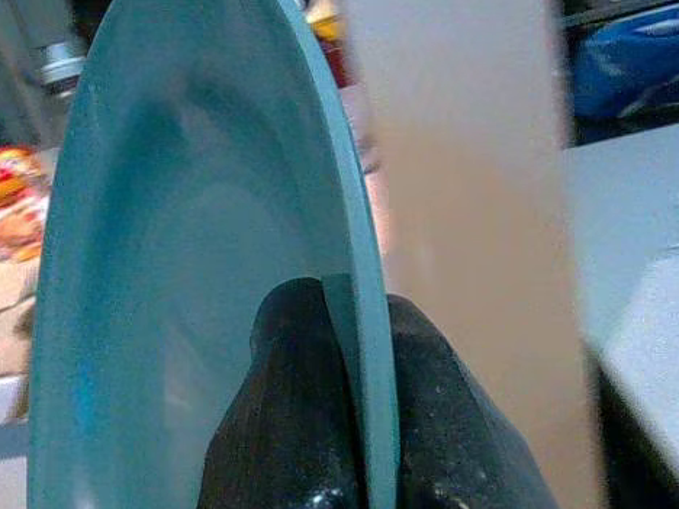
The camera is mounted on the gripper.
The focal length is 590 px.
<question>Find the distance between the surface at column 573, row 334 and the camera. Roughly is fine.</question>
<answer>32 cm</answer>
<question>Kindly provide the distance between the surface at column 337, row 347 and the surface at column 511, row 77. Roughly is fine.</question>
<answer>24 cm</answer>
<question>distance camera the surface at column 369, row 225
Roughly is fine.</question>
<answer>7 cm</answer>
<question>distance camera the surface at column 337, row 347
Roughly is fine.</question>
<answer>7 cm</answer>
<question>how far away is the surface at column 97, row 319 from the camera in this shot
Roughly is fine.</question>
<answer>20 cm</answer>
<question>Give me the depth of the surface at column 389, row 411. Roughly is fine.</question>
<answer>6 cm</answer>
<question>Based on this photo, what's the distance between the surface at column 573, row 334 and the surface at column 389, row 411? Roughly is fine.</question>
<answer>29 cm</answer>
